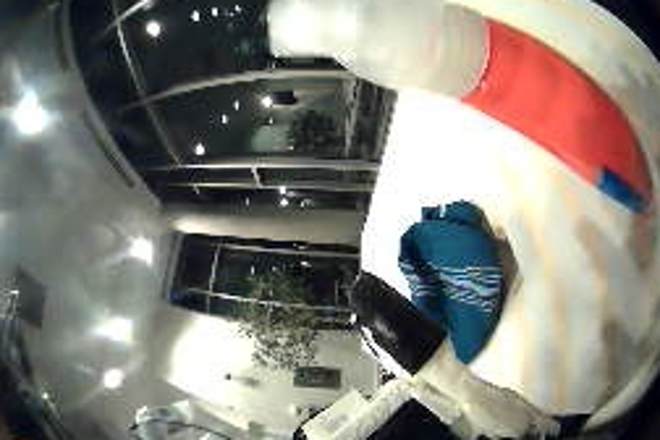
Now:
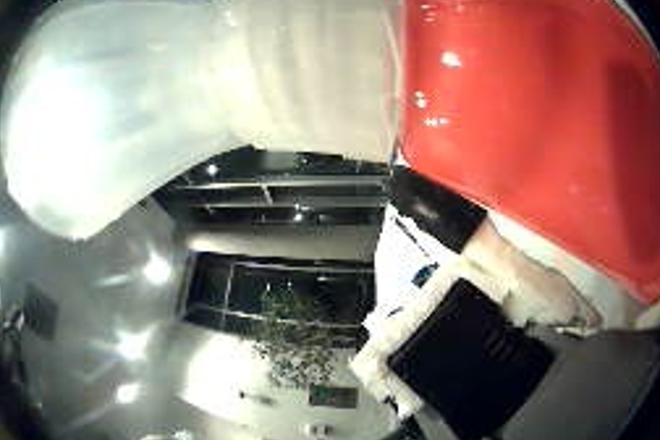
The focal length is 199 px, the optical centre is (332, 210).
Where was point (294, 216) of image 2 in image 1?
[281, 198]
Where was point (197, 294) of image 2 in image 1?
[182, 276]
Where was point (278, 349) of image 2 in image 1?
[265, 329]
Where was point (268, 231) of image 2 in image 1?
[253, 213]
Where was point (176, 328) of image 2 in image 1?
[162, 311]
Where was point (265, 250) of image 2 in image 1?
[251, 232]
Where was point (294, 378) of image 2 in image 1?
[280, 357]
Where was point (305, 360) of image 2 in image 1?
[290, 339]
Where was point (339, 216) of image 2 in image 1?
[325, 200]
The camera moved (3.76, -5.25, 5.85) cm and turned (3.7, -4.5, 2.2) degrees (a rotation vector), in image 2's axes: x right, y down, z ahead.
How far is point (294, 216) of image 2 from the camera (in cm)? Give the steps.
Same point in image 1: (281, 198)
Lens distortion: small
Corrected for the turn = (281, 198) rotated by (-3.7, 4.5, -2.2) degrees = (297, 213)
Shift in x = 297 - 294 = 3 px, too small to triangulate
Depth ≈ 438.9 cm
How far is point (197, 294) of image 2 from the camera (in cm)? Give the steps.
Same point in image 1: (182, 276)
Lens distortion: too large to triangulate
Depth ≈ 360.5 cm
